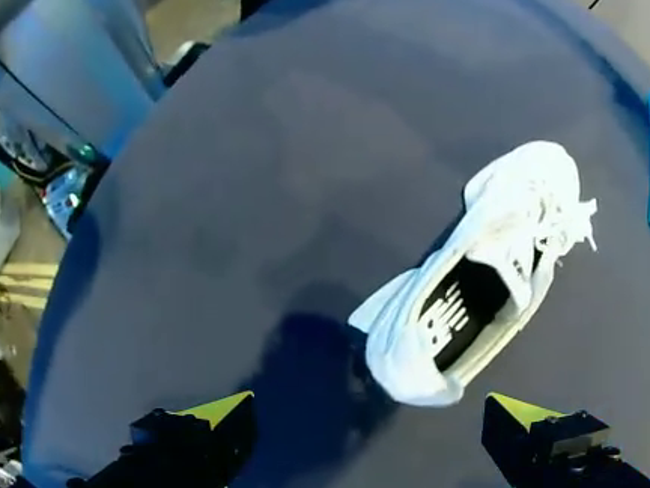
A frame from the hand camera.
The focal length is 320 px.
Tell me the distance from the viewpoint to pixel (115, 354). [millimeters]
260

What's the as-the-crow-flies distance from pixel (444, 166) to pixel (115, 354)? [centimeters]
38.5

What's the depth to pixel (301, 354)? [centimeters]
25.7

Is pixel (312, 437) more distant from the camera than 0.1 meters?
Yes

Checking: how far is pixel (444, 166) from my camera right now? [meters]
0.295

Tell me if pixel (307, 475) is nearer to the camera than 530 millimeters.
Yes

